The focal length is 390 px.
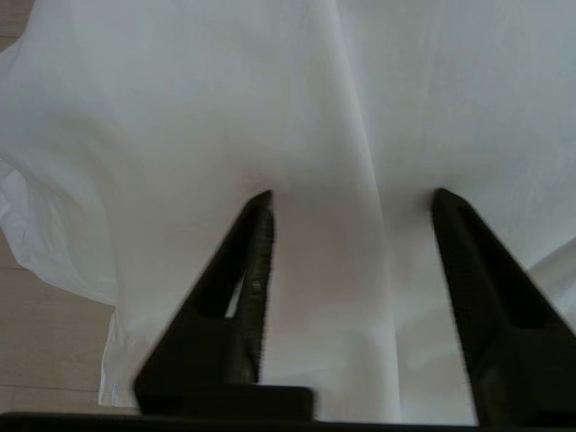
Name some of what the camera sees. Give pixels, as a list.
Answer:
- duvet [474, 90]

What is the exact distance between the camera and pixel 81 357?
2.338 ft

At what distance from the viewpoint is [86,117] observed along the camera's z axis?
0.462 feet

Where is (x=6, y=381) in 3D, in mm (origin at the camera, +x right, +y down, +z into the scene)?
(-495, 292, 723)

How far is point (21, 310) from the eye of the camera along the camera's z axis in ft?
2.335

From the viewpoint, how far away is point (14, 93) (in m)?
0.152

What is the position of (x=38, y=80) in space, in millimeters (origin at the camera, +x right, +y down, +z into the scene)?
(-85, -46, 140)

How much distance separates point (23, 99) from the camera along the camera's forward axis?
5.94 inches

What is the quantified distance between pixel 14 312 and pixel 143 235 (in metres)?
0.695

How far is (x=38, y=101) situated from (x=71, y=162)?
2.9cm

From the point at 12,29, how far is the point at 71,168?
2.227ft

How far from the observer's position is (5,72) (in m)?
0.150

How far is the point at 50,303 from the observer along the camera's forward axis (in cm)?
70.8

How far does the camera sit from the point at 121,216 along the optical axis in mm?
173

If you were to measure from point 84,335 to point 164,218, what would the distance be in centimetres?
66.3
